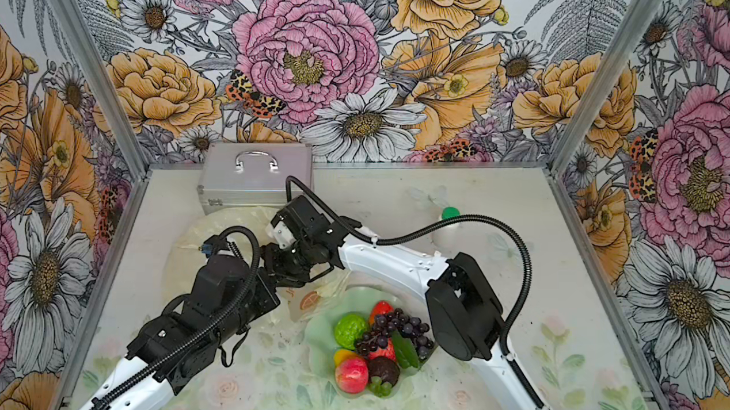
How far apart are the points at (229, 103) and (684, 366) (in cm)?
113.9
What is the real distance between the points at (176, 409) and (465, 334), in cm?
56.8
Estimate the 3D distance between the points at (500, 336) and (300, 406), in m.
0.412
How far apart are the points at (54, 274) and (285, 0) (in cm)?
74.7
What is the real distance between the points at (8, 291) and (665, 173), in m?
1.267
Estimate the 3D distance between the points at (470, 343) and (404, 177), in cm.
68.7
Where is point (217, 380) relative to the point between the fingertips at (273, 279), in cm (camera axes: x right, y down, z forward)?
-12.0, 21.0, 7.8
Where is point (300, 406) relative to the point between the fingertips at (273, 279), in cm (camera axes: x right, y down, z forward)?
4.5, 25.0, 5.1
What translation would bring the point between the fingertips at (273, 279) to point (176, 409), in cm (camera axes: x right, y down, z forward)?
-18.8, 25.1, 4.5
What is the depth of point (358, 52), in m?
1.025
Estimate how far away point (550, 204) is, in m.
1.182
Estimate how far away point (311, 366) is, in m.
0.833
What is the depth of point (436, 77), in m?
1.078
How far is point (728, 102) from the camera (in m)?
0.749
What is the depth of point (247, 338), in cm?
65.8
